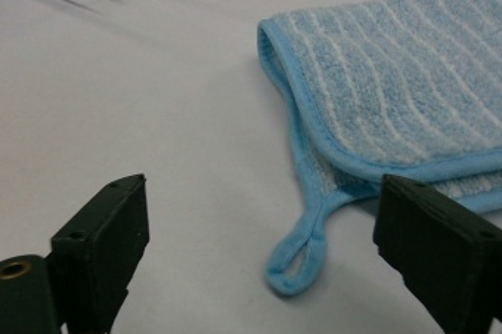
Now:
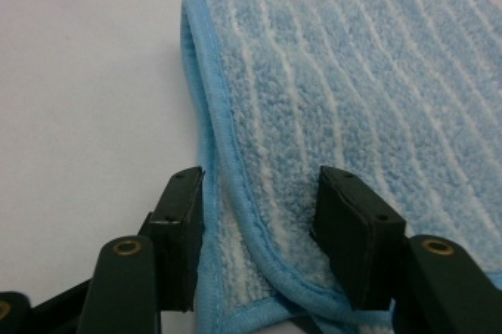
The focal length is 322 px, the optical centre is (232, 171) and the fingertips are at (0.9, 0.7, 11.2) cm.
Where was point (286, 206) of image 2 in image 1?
[345, 125]
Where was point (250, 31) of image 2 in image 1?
[306, 31]
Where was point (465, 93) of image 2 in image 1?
[473, 45]
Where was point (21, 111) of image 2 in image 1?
[152, 117]
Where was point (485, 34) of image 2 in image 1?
out of view
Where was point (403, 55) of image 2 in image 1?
[421, 29]
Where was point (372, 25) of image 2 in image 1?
[394, 15]
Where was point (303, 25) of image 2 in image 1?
[342, 22]
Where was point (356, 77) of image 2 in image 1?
[386, 47]
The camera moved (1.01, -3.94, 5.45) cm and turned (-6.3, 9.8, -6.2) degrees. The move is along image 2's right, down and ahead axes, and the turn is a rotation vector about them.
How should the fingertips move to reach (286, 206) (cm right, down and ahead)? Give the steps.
Same point in image 1: (345, 125)
Lens distortion: small
Without the rotation = (345, 125) rotated by (6.3, -9.8, 6.2) degrees = (294, 100)
Shift in y = 100 - 206 = -106 px
Pixels from centre = 100 - 171 = -71 px
Depth = (focal length · move down - pixels from centre · move ahead) / shift = (322 · (-3.94) - (-71) · 5.45) / (-106) = (-1268.68 - (-386.95)) / (-106) = -881.73 / (-106) = 8.3 cm
Right of the camera = (x - centre x) · depth / focal length = (286 - 232) · 8.3 / 322 = 1.4 cm
Down from the camera = (y - centre y) · depth / focal length = (206 - 171) · 8.3 / 322 = 0.9 cm
Offset = (right, down, depth) - fingertips = (1.4, 0.9, 8.3) - (0.9, 0.7, 11.2) = (0.5, 0.2, -2.9) cm
Is that point where the fingertips would close? maybe
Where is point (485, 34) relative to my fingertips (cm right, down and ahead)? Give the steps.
Same point in image 1: out of view, so can't triangulate
Depth by eye ≈ 13.9 cm
Right of the camera = (x - centre x) · depth / focal length = (485 - 232) · 13.9 / 322 = 10.9 cm
Down from the camera = (y - centre y) · depth / focal length = (34 - 171) · 13.9 / 322 = -5.9 cm
Offset = (right, down, depth) - fingertips = (10.9, -5.9, 13.9) - (0.9, 0.7, 11.2) = (10.0, -6.6, 2.7) cm
Is that point where the fingertips would close? no
